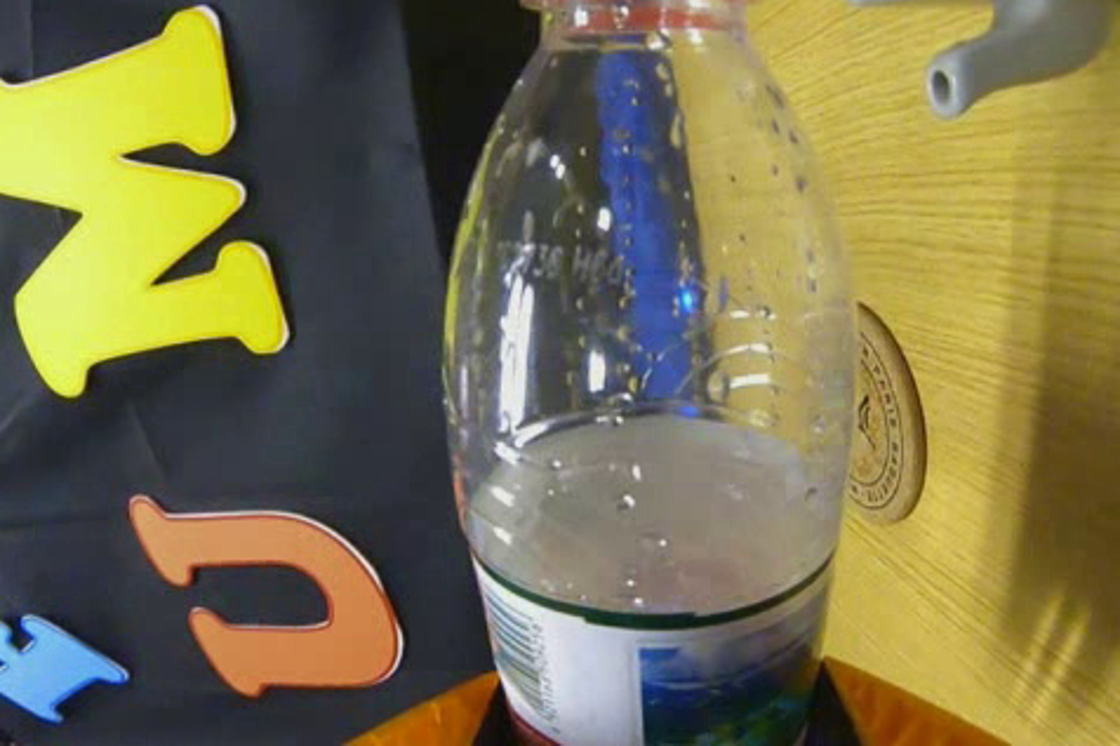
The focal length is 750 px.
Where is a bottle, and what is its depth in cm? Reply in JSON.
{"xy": [645, 307], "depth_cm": 8.8}
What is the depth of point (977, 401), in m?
0.248
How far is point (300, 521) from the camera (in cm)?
68.6
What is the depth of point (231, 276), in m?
0.596
